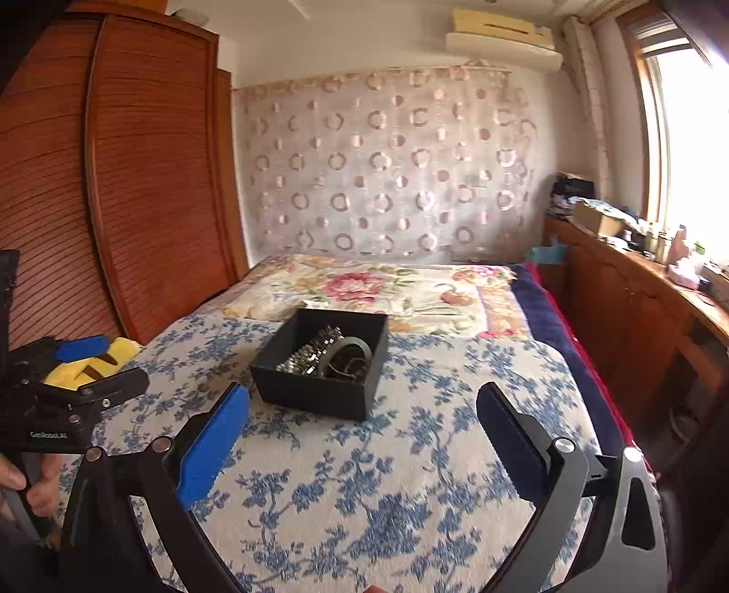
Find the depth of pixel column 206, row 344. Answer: 41.1 centimeters.
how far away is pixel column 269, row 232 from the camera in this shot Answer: 226.0 centimeters.
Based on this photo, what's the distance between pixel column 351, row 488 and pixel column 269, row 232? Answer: 234.3 centimeters.
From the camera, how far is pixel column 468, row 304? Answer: 106.0 centimeters.
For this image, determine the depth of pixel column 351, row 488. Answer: 20.7 centimeters.
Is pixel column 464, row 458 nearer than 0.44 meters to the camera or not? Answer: Yes.
